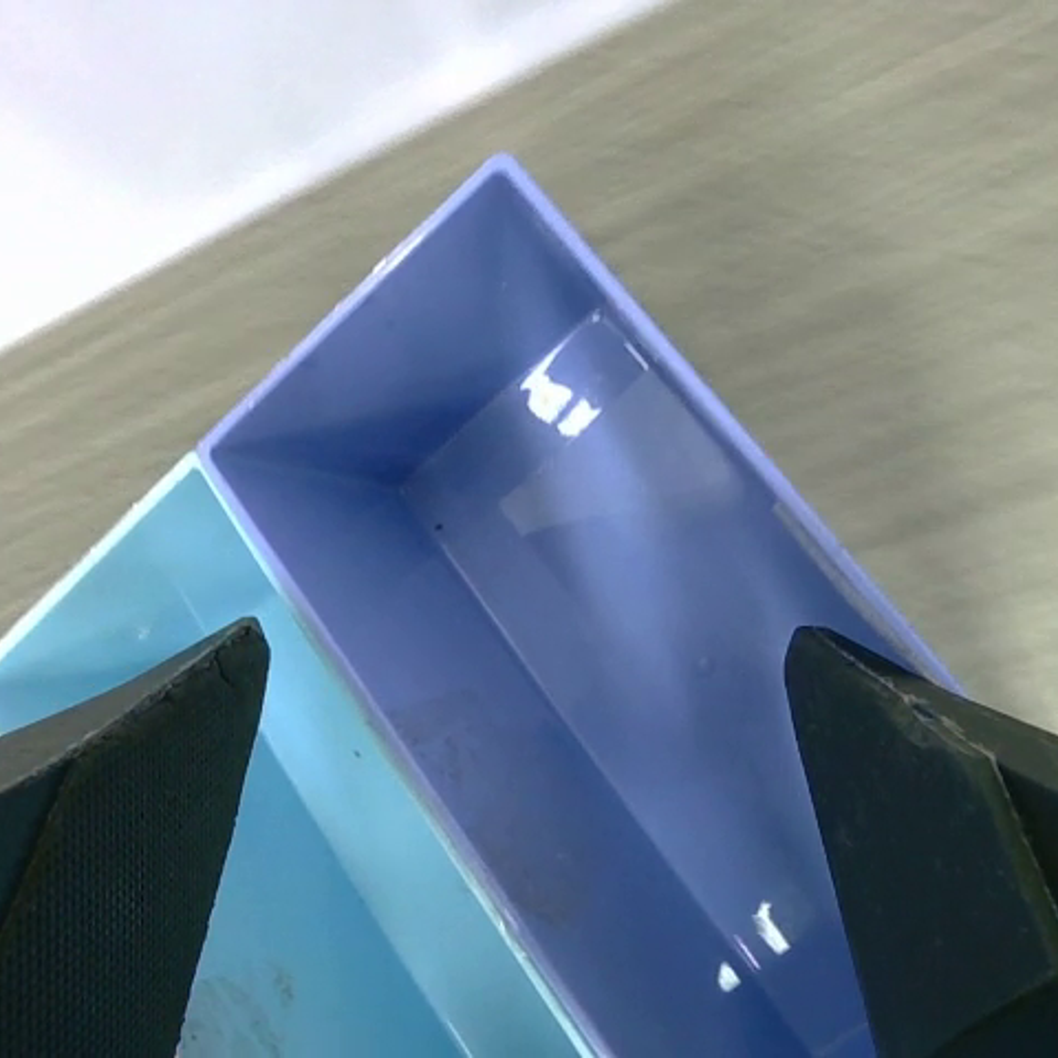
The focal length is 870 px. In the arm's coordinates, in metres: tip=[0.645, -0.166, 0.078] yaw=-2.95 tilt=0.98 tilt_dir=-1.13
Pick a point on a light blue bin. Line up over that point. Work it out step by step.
Light blue bin: pixel (355, 946)
Where the gripper would land: (616, 626)
Offset right in the picture ≈ -0.064 m
Offset up in the picture ≈ -0.078 m
Picture right, in the arm's axes = (cos(yaw), sin(yaw)) = (cos(-2.95), sin(-2.95)) = (-0.982, -0.190)
Picture up, in the arm's axes = (-sin(yaw), cos(yaw)) = (0.190, -0.982)
Move = offset right × picture right + offset up × picture up = -0.064 × (-0.982, -0.190) + (-0.078) × (0.190, -0.982) = (0.048, 0.089) m
Target = tip + move = (0.645, -0.166) + (0.048, 0.089) = (0.693, -0.077) m
Distance to move = √(0.048² + 0.089²) = 0.101 m
Lined up before moving (within 0.02 m)? 0.101 ≥ 0.02, so no
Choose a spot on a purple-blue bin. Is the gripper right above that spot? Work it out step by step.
Purple-blue bin: pixel (549, 563)
Where the gripper would land: (616, 626)
Offset right in the picture ≈ -0.016 m
Offset up in the picture ≈ 0.014 m
Picture right, in the arm's axes = (cos(yaw), sin(yaw)) = (cos(-2.95), sin(-2.95)) = (-0.982, -0.190)
Picture up, in the arm's axes = (-sin(yaw), cos(yaw)) = (0.190, -0.982)
Move = offset right × picture right + offset up × picture up = -0.016 × (-0.982, -0.190) + 0.014 × (0.190, -0.982) = (0.018, -0.011) m
Target = tip + move = (0.645, -0.166) + (0.018, -0.011) = (0.663, -0.177) m
Distance to move = √(0.018² + (-0.011)²) = 0.021 m
Lined up (within 0.02 m)? 0.021 ≥ 0.02, so no
